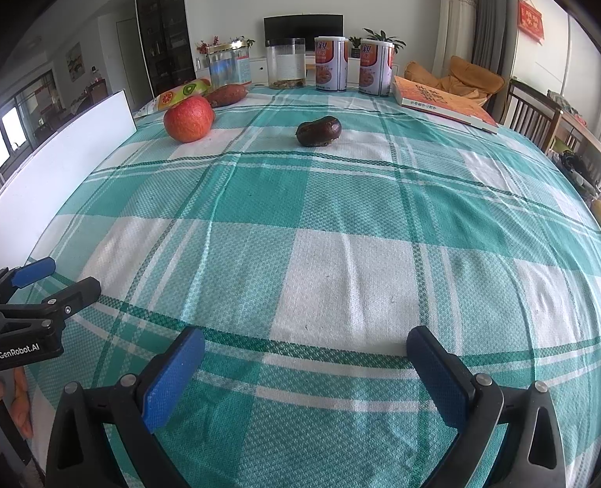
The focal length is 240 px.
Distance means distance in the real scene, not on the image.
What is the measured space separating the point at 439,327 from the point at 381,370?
0.04 metres

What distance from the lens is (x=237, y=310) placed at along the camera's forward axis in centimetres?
11.8

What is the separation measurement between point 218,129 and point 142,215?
0.17 metres

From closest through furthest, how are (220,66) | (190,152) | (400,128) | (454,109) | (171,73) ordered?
(190,152) < (400,128) < (454,109) < (220,66) < (171,73)

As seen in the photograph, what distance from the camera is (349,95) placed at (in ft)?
1.24

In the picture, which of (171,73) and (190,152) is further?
(171,73)

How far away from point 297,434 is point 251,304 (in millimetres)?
69

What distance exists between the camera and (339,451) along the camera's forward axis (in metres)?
0.07

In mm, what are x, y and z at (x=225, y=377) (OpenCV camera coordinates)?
(-35, 61, 95)

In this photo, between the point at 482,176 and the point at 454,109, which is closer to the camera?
the point at 482,176

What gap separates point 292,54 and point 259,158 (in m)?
0.34

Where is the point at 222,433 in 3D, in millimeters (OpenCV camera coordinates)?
(-35, 82, 77)

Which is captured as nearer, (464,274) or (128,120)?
(464,274)

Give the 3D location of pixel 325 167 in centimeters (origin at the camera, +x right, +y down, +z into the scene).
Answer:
(2.2, -6.8, 20.5)

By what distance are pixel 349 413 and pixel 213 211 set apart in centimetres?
15.8

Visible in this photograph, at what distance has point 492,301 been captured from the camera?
0.11 m

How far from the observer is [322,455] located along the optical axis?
7.1cm

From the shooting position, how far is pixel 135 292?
0.411 feet

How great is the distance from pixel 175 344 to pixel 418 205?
181 millimetres

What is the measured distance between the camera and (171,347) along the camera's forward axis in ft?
0.26

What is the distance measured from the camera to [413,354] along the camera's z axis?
3.63 inches

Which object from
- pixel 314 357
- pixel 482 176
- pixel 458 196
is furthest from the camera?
pixel 482 176

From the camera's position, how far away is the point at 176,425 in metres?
0.08
